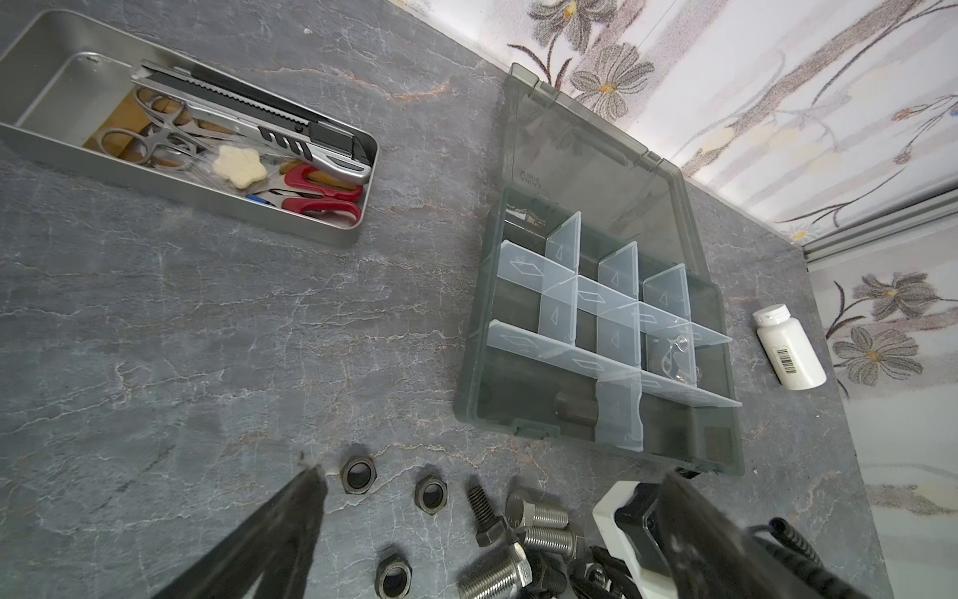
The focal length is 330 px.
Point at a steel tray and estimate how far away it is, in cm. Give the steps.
Location: (208, 200)
Endpoints: (162, 197), (206, 65)
Size in pixels = √((206 - 162)² + (197 - 65)²) = 139 px
Actual size ≈ 9.4 cm
Depth = focal length × actual size / size in pixels = 330 × 9.4 / 139 = 22.3 cm
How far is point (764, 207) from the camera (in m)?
0.64
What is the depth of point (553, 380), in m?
0.31
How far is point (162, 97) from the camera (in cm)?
22.8
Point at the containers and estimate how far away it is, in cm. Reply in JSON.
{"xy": [670, 353], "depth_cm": 34.9}
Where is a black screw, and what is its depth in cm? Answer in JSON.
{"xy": [484, 511], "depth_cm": 24.1}
